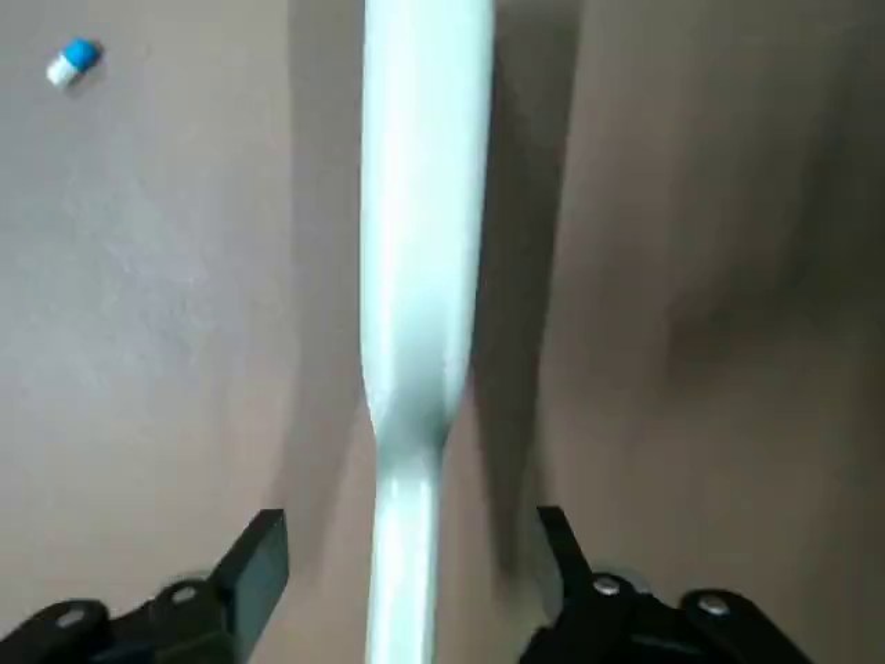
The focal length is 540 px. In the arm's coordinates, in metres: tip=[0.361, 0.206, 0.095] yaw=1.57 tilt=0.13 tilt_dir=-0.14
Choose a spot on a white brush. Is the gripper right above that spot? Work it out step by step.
White brush: at (429, 47)
Spot straight below the gripper: (419, 488)
Gap right in the picture: about 0.005 m
Gap up in the picture: about 0.131 m
Picture right, in the arm's axes = (cos(yaw), sin(yaw)) = (cos(1.57), sin(1.57)) = (0.001, 1.000)
Picture up, in the arm's axes = (-sin(yaw), cos(yaw)) = (-1.000, 0.001)
Move = gap right * picture right + gap up * picture up = 0.005 * (0.001, 1.000) + 0.131 * (-1.000, 0.001) = (-0.131, 0.005) m
Goal = tip + move = (0.361, 0.206) + (-0.131, 0.005) = (0.230, 0.211) m
Distance to move = sqrt((-0.131)^2 + 0.005^2) = 0.131 m
Lined up (within 0.02 m)? 0.131 >= 0.02, so no
